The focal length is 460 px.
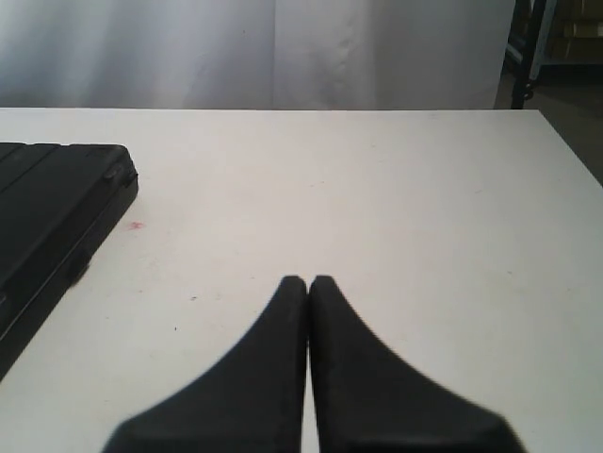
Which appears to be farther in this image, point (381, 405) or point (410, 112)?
point (410, 112)

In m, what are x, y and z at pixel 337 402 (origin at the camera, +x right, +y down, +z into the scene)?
(0.005, 0.026, 0.062)

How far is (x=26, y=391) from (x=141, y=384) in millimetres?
75

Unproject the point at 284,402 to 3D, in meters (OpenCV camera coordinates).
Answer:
(-0.002, 0.026, 0.062)

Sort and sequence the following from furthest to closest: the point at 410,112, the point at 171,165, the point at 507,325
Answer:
the point at 410,112, the point at 171,165, the point at 507,325

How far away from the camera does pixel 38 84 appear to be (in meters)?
0.866

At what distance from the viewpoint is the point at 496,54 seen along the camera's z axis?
832mm

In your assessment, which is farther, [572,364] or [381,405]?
[572,364]

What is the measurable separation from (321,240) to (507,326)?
0.553 feet

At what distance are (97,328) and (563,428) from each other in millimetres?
320

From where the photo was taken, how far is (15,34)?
814mm

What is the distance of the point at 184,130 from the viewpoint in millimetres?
631

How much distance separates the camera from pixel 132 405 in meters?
0.298

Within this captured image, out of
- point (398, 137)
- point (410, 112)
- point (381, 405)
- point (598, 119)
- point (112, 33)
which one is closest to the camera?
point (381, 405)

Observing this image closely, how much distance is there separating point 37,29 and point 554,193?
84.6 cm

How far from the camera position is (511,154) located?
556mm

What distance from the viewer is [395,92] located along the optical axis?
827 mm

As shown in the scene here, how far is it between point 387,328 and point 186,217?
0.755 feet

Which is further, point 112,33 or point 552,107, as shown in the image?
point 552,107

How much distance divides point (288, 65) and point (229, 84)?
0.382 ft

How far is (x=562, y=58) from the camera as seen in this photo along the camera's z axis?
2.520 m

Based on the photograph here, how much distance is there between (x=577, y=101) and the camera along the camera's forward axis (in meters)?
2.389

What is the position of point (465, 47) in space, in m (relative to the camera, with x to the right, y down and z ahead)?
(0.287, -0.277, 0.812)
